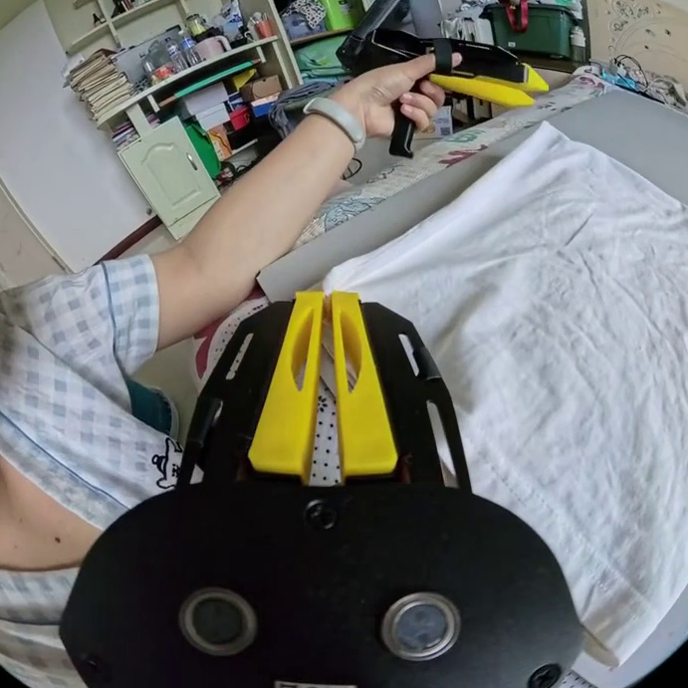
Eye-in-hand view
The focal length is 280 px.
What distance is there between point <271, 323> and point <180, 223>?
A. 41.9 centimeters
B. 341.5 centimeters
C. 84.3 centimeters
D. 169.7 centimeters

D.

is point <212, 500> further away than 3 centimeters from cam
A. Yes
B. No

A.

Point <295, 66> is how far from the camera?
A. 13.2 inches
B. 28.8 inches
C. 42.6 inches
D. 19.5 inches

C.

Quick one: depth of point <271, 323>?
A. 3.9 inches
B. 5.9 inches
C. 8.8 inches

A.

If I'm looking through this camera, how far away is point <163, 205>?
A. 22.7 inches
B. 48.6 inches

B.

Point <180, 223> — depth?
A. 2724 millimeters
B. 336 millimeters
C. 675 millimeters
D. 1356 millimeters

D.

